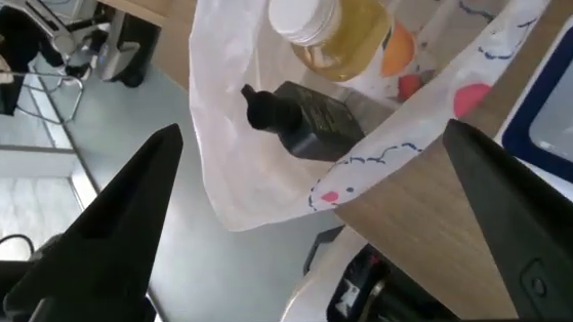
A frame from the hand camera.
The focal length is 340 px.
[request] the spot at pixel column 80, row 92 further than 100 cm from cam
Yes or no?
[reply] yes
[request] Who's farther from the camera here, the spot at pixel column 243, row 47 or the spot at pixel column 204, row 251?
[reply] Farther: the spot at pixel column 204, row 251
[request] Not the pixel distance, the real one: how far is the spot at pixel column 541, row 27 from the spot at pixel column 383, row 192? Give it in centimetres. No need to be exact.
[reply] Estimated: 18 cm.
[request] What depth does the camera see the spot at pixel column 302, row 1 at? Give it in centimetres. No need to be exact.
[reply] I'd say 18 cm.
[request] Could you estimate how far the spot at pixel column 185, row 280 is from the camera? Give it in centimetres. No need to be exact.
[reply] I'd say 173 cm.
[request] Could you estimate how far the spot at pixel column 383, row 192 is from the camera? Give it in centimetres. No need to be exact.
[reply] About 32 cm.
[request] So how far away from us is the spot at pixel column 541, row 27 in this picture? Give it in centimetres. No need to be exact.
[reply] It's about 25 cm away.
